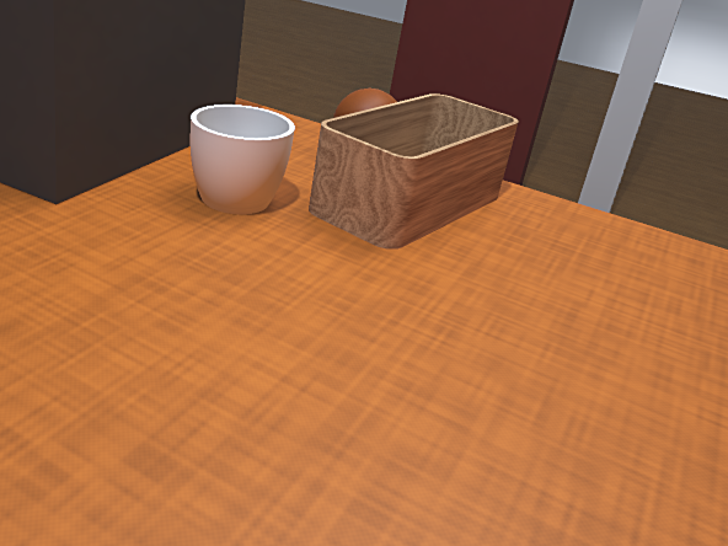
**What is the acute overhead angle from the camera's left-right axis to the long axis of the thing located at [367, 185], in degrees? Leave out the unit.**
53

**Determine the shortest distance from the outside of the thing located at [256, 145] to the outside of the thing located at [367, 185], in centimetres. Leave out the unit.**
1.6

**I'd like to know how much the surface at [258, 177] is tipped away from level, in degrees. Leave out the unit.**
81

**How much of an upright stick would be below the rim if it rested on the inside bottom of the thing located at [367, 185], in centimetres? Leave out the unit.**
5.6

